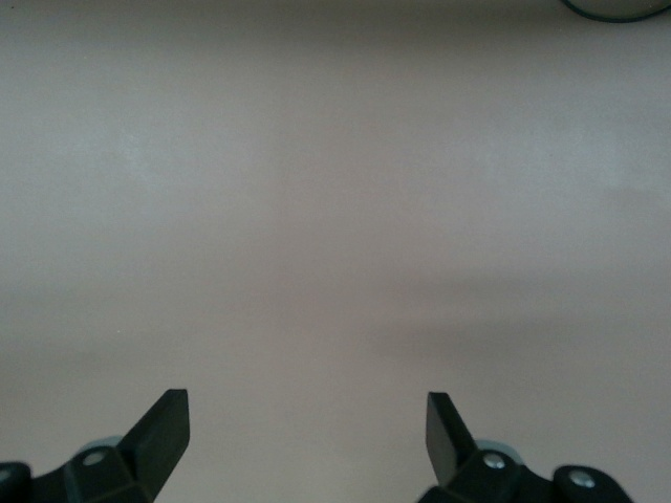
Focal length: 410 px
Input: From where this photo was taken, how far away is the point at (214, 114) (cm)?
Output: About 53.8 cm.
Input: Depth estimate for the point at (8, 304), please. (in cm)
Output: About 55.6 cm.
Input: Give the depth of the point at (387, 478) relative to the camera. (in cm)
Output: About 61.3 cm.
Input: Report the depth value at the point at (417, 461). (in cm)
Output: About 61.2 cm.
Input: What is the depth value of the point at (144, 407) (cm)?
Output: About 58.2 cm.
Input: Please give distance of the point at (8, 304) from the point at (144, 407). (in cm)
Output: About 23.3 cm.
Input: Estimate the distance between the camera and the point at (333, 464). (in cm)
Output: About 60.6 cm.
Input: Judging from the image, how far is the point at (417, 461) from the point at (333, 464) (cm)?
Output: About 12.7 cm.
